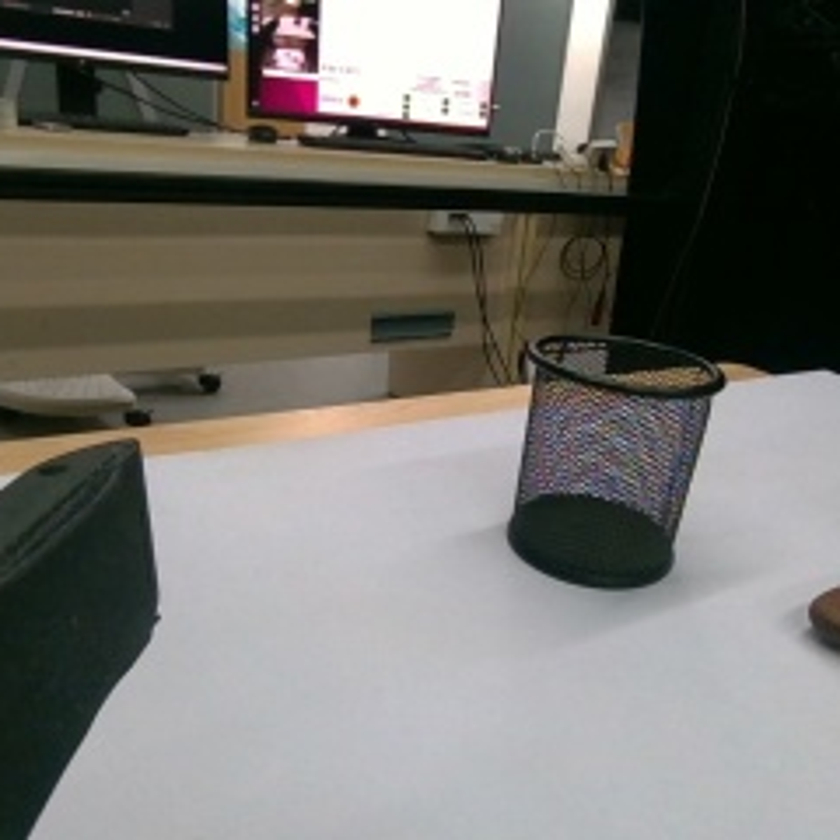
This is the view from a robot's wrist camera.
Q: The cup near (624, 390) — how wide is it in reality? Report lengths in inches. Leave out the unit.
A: 3.0
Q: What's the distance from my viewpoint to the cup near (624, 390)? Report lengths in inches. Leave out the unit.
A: 12.3
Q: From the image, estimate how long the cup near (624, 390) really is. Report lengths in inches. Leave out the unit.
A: 4.9
